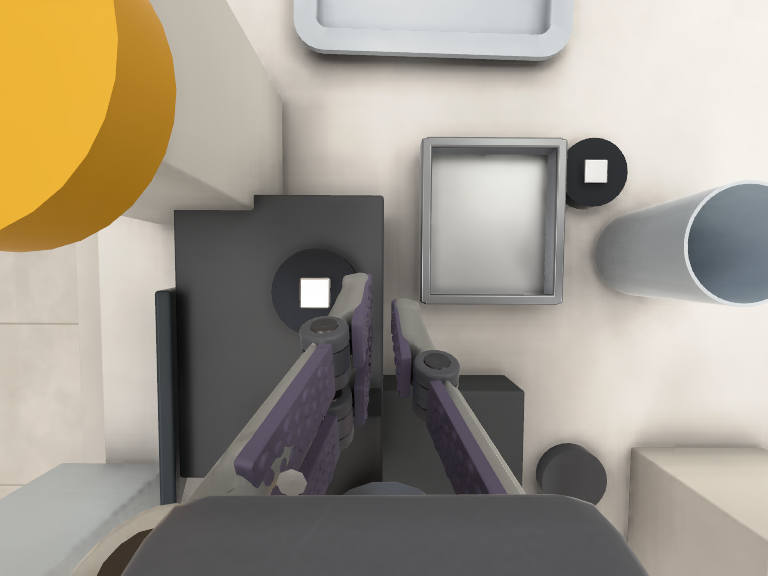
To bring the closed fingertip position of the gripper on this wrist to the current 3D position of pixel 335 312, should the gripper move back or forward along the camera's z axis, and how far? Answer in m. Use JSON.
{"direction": "back", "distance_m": 0.030}

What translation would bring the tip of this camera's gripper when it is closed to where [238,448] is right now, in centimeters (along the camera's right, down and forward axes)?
(-2.5, 0.8, -7.9)

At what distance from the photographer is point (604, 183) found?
0.735ft

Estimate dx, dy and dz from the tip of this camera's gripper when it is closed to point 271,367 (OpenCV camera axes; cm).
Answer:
(-7.0, 3.0, 5.4)

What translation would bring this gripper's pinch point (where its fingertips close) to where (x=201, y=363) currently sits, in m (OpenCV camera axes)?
(-0.114, 0.027, 0.054)

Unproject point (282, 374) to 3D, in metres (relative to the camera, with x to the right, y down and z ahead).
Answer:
(-0.064, 0.054, 0.186)

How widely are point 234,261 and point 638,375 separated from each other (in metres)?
0.319

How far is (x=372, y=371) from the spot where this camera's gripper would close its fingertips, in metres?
0.064

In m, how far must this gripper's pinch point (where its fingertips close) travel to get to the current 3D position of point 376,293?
0.055

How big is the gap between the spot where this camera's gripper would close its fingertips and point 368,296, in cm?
2.1

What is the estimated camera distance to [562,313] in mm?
240

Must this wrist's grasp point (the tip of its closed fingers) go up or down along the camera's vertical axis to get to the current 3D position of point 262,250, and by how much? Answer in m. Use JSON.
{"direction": "up", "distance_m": 0.043}

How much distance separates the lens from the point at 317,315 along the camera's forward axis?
174 millimetres

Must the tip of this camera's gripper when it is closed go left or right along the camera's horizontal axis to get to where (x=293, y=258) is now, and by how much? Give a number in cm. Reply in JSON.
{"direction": "left", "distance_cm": 5.2}

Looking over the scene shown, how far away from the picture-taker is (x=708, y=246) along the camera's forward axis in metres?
0.211

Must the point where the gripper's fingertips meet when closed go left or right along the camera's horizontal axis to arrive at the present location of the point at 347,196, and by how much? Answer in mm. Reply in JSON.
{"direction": "left", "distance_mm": 22}

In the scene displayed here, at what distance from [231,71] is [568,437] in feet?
1.127

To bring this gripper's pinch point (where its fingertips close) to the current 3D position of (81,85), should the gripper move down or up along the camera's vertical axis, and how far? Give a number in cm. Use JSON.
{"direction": "up", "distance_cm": 5.4}

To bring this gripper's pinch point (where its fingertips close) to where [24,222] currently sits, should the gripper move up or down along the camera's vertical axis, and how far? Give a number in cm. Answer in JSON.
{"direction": "up", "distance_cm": 3.2}

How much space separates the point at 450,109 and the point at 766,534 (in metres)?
0.325
